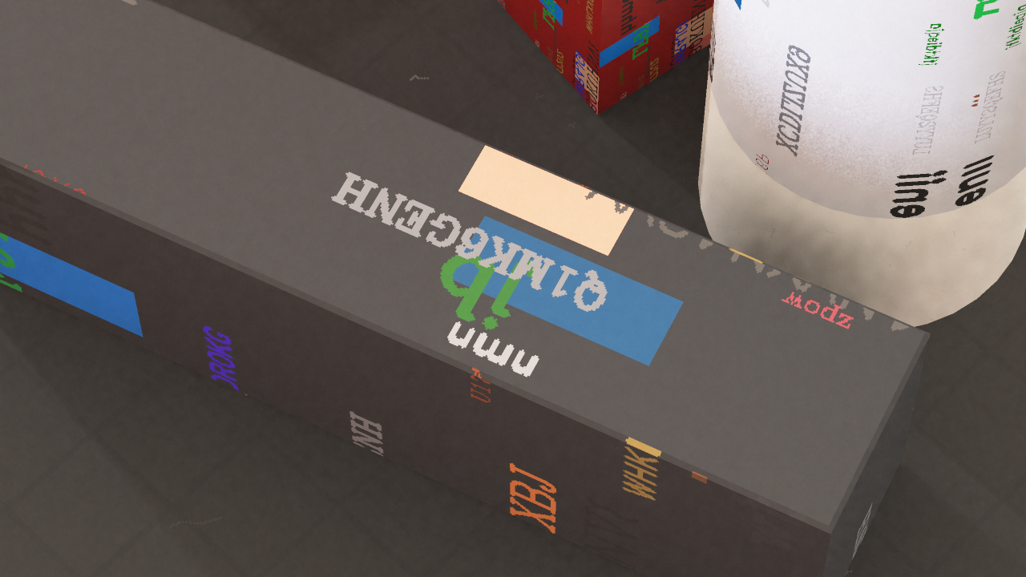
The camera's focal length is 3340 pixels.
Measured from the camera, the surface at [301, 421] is 58.1 centimetres away.
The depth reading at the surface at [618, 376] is 53.2 centimetres.
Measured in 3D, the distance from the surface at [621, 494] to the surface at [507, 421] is 2.2 centimetres.
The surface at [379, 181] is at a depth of 54.9 centimetres.
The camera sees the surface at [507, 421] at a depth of 54.1 centimetres.
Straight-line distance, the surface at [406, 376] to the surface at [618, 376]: 3.7 centimetres.
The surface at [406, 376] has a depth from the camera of 54.5 centimetres.
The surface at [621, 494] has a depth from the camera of 54.4 centimetres.
